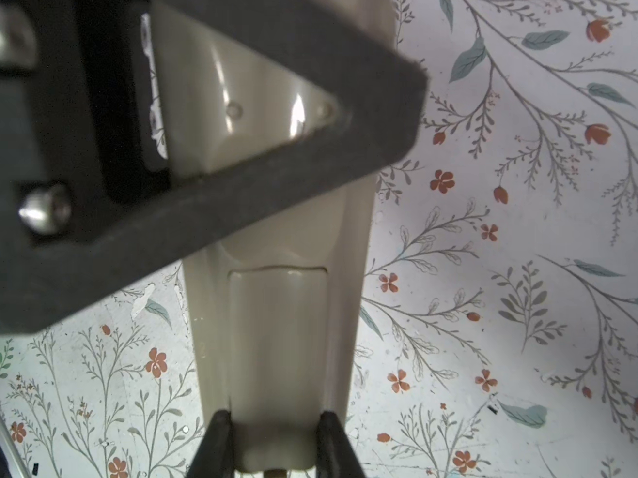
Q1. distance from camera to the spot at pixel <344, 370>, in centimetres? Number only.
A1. 9.4

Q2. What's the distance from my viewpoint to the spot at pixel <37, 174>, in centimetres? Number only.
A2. 4.0

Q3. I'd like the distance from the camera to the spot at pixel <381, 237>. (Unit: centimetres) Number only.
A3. 24.6

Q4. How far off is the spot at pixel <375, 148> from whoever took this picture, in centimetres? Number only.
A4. 6.2

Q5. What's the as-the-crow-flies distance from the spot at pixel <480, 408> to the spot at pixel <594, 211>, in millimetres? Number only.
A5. 145

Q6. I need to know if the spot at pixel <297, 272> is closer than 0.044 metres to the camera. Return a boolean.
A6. False

